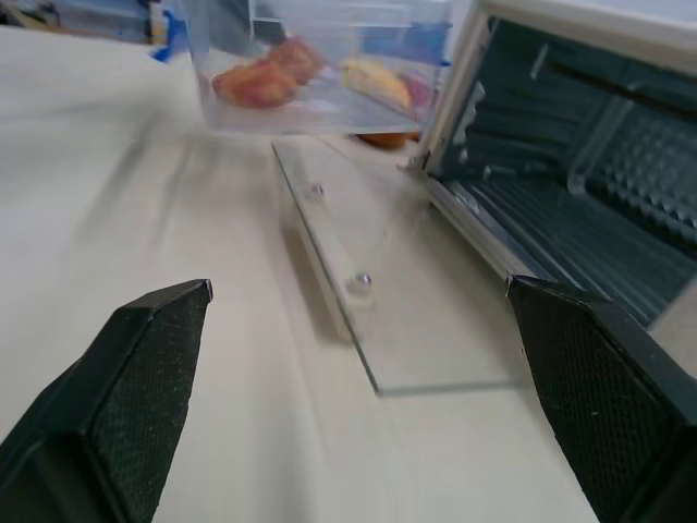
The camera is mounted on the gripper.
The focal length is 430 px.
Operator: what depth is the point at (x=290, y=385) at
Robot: 8.2 inches
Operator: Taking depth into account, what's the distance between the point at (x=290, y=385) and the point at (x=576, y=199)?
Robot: 14.7 inches
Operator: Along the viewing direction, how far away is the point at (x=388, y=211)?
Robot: 15.4 inches
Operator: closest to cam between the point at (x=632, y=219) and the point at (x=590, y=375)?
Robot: The point at (x=590, y=375)
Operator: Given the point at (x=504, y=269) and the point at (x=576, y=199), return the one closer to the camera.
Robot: The point at (x=504, y=269)
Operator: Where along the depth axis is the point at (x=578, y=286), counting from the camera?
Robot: 11.7 inches
